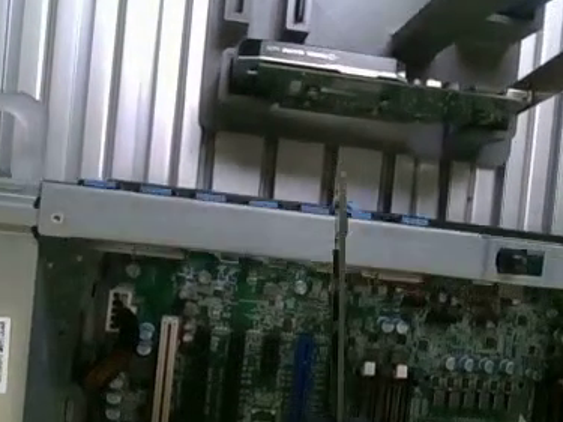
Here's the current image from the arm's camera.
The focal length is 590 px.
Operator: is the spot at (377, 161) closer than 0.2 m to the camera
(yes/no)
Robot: No
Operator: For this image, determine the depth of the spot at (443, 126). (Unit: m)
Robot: 0.383 m
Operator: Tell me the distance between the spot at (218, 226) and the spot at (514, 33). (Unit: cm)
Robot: 26.5 cm
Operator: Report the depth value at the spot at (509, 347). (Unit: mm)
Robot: 382 mm
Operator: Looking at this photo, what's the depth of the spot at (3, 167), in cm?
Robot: 22.5 cm
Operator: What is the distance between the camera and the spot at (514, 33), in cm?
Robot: 37.6 cm
